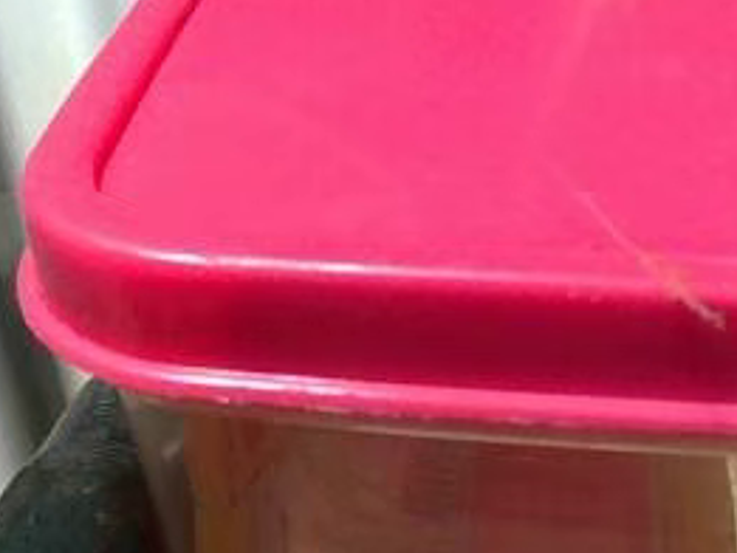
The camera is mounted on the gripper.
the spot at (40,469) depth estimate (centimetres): 7.7
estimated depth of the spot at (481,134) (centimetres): 6.9
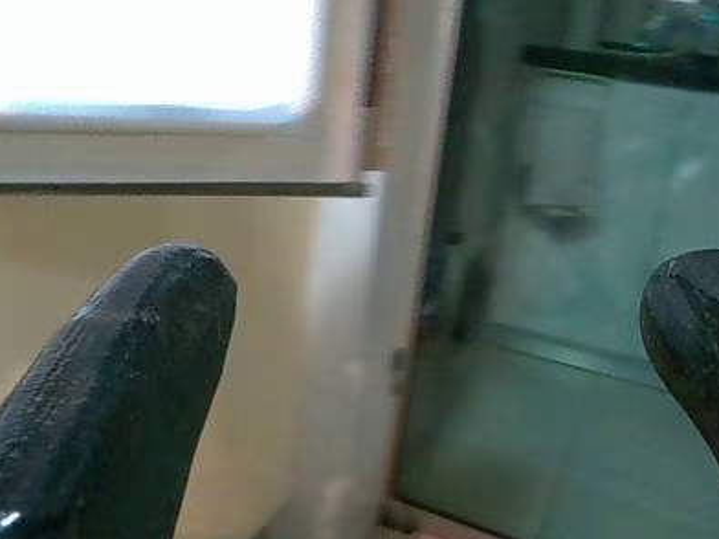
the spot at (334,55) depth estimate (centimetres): 30.3
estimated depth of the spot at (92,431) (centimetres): 6.2
